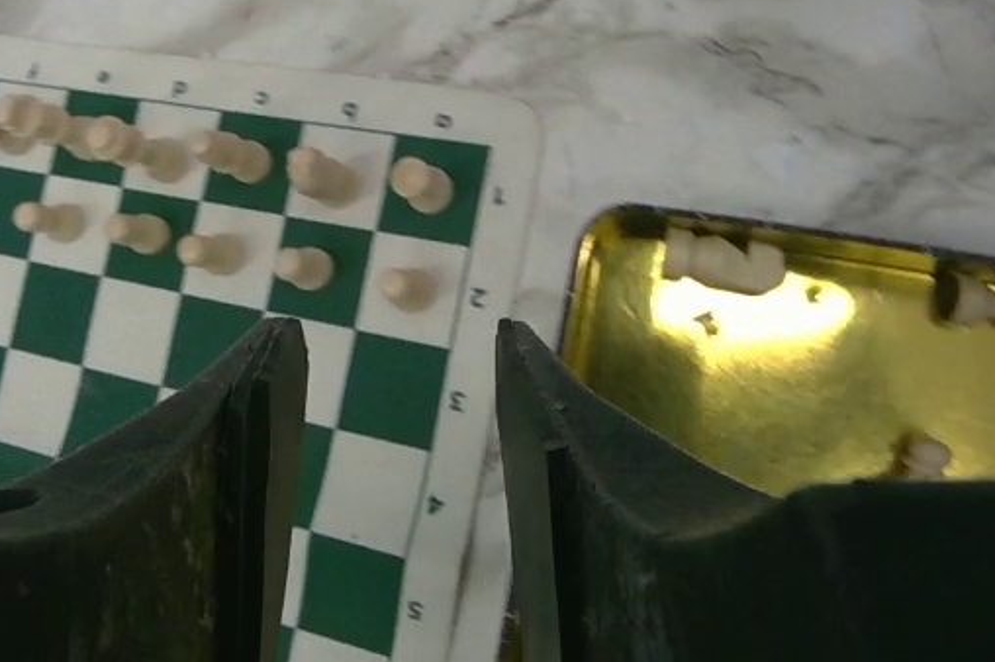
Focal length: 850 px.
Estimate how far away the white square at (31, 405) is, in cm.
34.0
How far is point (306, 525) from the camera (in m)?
0.310
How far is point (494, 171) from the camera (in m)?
0.308
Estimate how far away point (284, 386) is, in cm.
12.4
